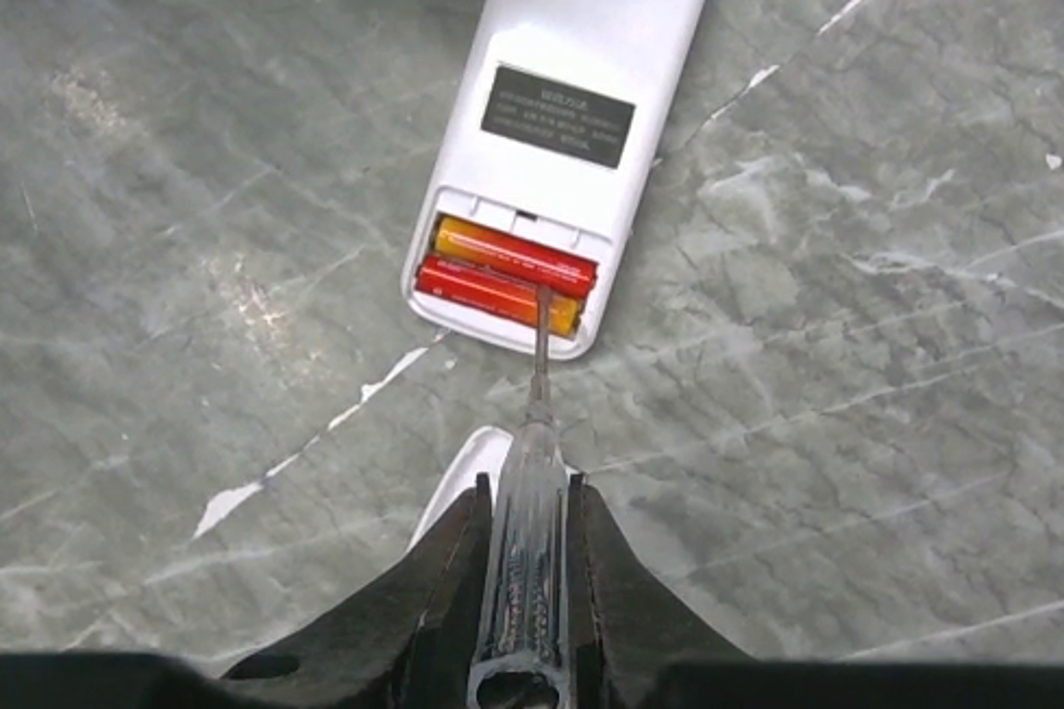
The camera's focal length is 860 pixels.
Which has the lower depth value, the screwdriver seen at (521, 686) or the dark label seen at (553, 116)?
The screwdriver
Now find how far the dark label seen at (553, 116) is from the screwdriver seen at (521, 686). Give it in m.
0.15 meters
